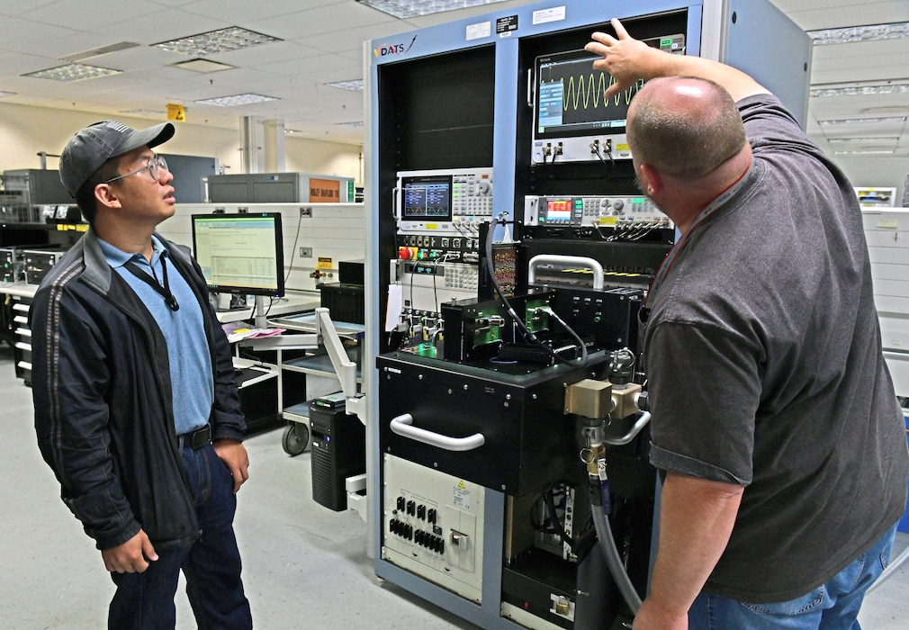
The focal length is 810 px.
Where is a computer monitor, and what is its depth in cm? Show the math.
Position in the image: (581, 106)
Edges: (533, 159), (676, 33)
Size in pixels = √((676 - 533)² + (159 - 33)²) = 191 px
Actual size ≈ 49.1 cm
Distance = focal length × actual size / size in pixels = 810 × 49.1 / 191 = 208.2 cm
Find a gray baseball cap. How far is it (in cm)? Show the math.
Position in the image: (103, 148)
Edges: (60, 168), (169, 122)
Size in pixels = √((169 - 60)² + (168 - 122)²) = 118 px
Actual size ≈ 25.3 cm
Distance = focal length × actual size / size in pixels = 810 × 25.3 / 118 = 173.7 cm
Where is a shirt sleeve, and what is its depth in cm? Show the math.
Position in the image: (77, 417)
Edges: (49, 289), (106, 547)
Size in pixels = √((106 - 49)² + (547 - 289)²) = 264 px
Actual size ≈ 52.3 cm
Distance = focal length × actual size / size in pixels = 810 × 52.3 / 264 = 160.5 cm
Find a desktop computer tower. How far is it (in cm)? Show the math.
Position in the image: (335, 449)
Edges: (335, 393), (336, 511)
Size in pixels = √((336 - 335)² + (511 - 393)²) = 118 px
Actual size ≈ 41.7 cm
Distance = focal length × actual size / size in pixels = 810 × 41.7 / 118 = 286.2 cm
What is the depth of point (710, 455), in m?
1.196
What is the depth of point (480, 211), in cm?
228.2
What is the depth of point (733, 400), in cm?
118.3
